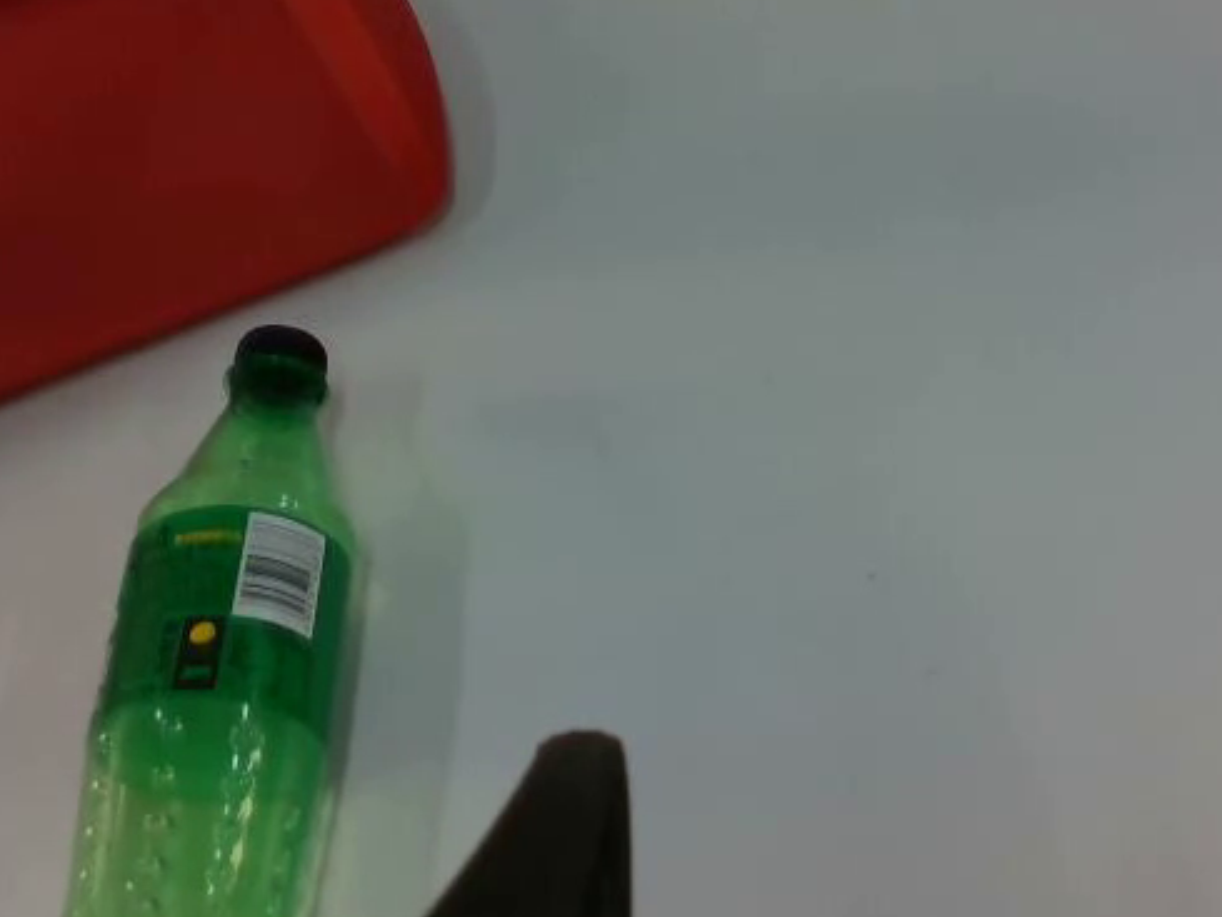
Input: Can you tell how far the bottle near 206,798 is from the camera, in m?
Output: 0.378 m
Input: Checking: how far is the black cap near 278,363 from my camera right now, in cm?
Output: 47.8 cm
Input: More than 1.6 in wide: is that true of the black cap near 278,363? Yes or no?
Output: no
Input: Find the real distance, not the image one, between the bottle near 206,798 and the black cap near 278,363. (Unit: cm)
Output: 15.0 cm
